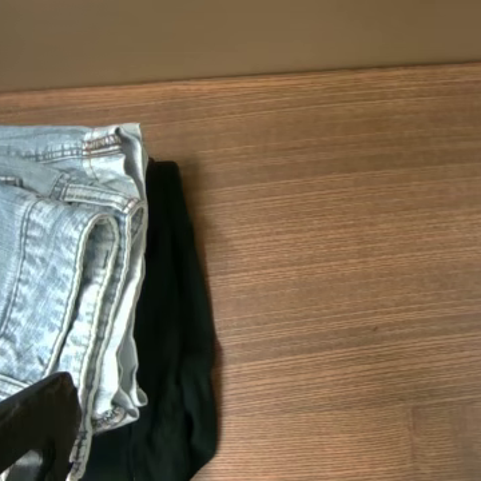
[request] How far must the fingertips go to be at the cloth at (161, 448) in centimeters?
[reply] 22.4 cm
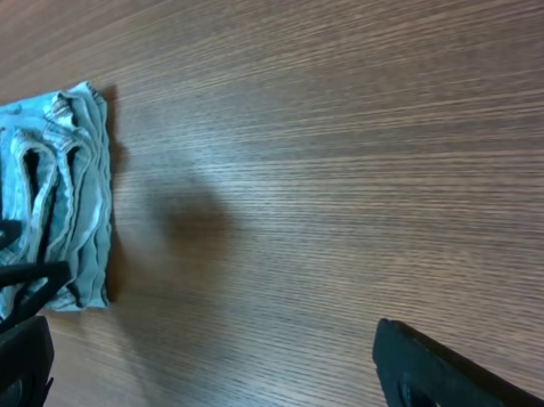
[request] How far must the fingertips go to be at the cloth at (25, 148) in centimeters?
[reply] 27.3 cm
